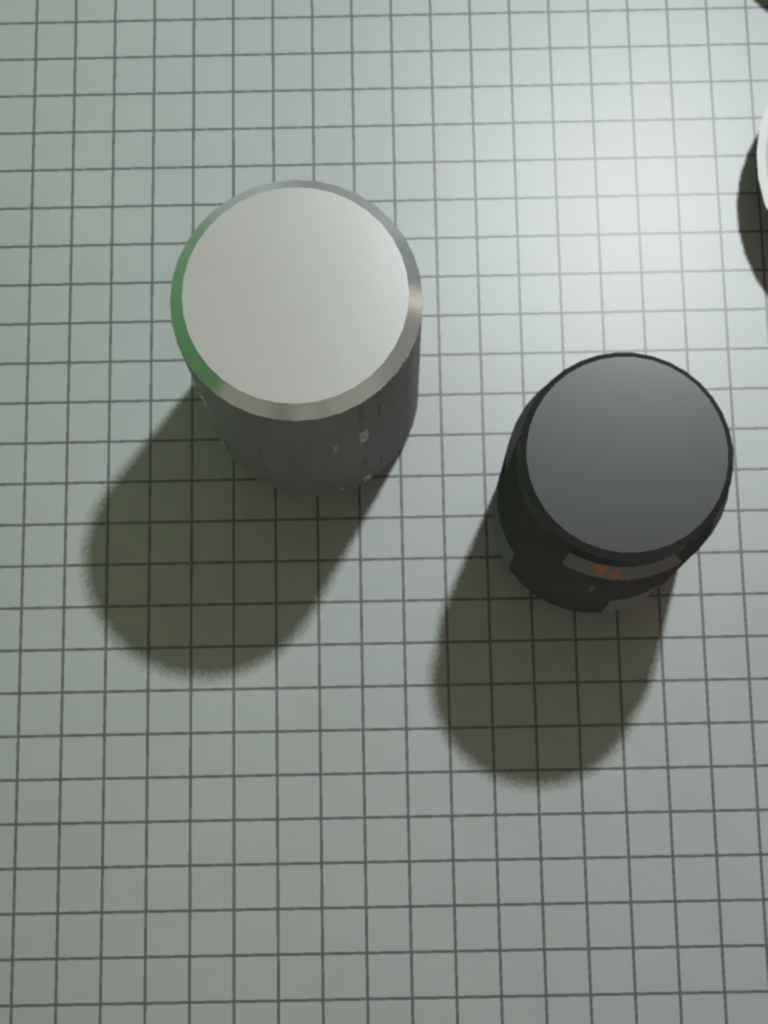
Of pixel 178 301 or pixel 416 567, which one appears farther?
pixel 416 567

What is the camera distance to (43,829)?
1.805 ft

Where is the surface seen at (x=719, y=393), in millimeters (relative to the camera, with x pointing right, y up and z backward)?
(119, 42, -579)

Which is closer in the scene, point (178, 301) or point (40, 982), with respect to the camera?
point (178, 301)

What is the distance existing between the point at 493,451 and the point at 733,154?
14.3 cm

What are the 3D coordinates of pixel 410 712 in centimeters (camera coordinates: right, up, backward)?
(0.9, -6.9, -55.7)

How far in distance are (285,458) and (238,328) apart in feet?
0.194

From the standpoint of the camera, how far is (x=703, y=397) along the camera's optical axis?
478 mm

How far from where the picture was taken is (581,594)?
1.715ft

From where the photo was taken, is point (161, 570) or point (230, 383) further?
point (161, 570)

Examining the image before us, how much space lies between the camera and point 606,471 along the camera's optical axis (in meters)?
0.474

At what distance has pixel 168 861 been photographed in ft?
1.797

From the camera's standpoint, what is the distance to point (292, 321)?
0.470 metres

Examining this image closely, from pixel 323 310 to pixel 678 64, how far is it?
0.700 feet

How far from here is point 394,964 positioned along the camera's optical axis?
0.540 m

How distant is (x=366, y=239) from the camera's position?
1.559ft

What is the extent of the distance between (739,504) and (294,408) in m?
0.185
